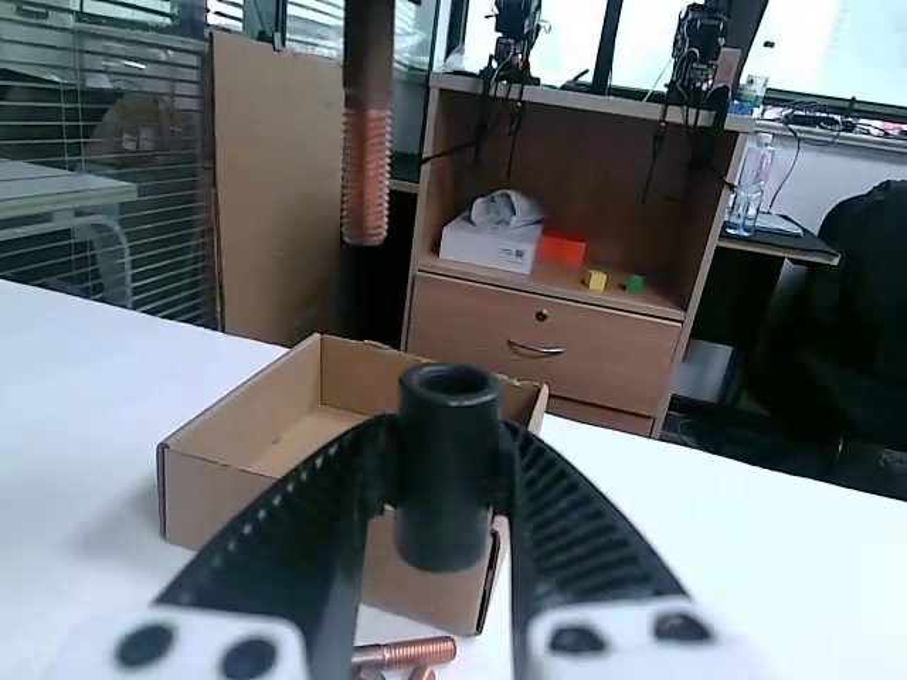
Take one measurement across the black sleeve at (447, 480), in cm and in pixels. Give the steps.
True size ≈ 4.3 cm
Opposite edges: (445, 573), (451, 365)
Apparent size = sqrt((451 - 445)^2 + (573 - 365)^2) = 208 px
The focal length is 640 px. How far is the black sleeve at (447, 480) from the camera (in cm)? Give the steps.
Distance from the camera = focal length * true size / apparent size = 640 * 4.3 / 208 = 13.2 cm
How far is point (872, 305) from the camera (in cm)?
150.0
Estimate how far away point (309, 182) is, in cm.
137.1
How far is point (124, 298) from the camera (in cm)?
114.3
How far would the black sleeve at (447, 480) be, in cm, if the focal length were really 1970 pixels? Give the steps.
Distance from the camera = focal length * true size / apparent size = 1970 * 4.3 / 208 = 40.7 cm
